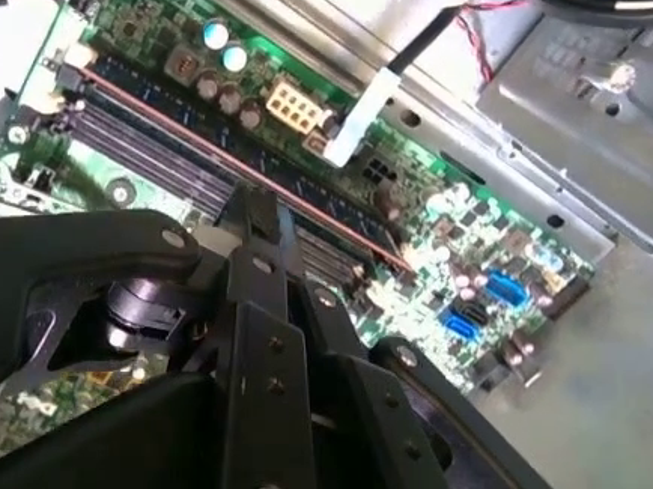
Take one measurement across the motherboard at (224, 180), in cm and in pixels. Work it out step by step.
True size ≈ 24.8 cm
Opposite edges: (30, 70), (536, 356)
Size in pixels = √((536 − 30)² + (356 − 70)²) = 581 px
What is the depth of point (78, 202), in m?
0.237
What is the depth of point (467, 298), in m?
0.254
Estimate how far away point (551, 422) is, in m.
0.250
